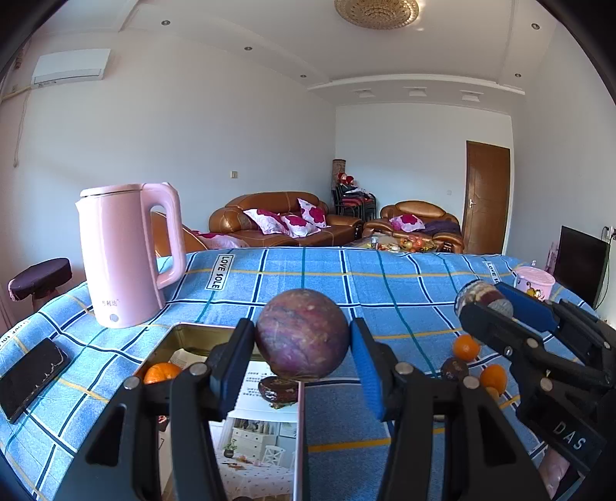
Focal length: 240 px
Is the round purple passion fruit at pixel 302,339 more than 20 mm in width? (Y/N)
Y

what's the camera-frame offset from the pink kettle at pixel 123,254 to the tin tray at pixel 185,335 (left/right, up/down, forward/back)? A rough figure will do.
122 mm to the right, 98 mm down, 27 mm back

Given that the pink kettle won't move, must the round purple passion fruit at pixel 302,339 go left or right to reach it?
Left

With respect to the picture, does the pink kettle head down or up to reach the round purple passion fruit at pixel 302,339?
Down

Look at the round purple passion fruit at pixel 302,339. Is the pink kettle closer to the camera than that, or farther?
Farther

